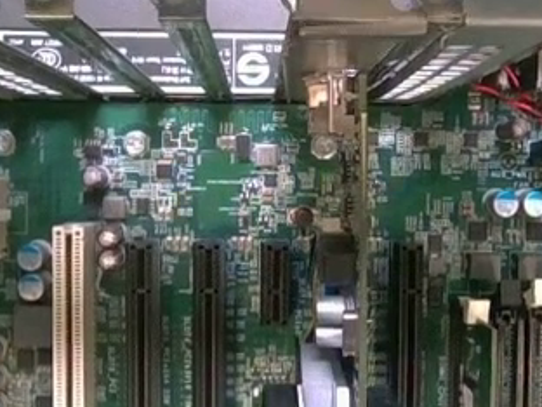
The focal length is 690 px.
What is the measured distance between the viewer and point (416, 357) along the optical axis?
0.214 metres

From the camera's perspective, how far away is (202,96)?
0.691ft

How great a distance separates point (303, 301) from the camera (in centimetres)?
21.6

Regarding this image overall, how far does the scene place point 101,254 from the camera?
0.685 feet

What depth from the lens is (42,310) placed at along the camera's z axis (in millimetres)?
209

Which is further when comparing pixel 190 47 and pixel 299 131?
pixel 299 131

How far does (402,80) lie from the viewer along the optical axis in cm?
15.6

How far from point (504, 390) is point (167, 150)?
0.130m

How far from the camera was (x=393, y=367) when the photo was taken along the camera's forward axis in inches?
8.47

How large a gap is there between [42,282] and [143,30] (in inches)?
4.49

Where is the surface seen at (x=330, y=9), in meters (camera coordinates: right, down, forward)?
(0.009, -0.030, 0.105)

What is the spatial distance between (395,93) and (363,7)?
7.8 centimetres

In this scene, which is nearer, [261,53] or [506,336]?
[261,53]

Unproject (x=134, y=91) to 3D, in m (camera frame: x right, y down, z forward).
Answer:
(-0.040, -0.033, 0.202)

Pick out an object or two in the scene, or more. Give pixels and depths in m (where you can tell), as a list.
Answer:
- gpu (332, 313)
- green motherboard (226, 174): 0.214 m

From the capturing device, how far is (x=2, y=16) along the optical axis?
0.112 meters

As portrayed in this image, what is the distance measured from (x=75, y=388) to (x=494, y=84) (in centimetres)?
15.3
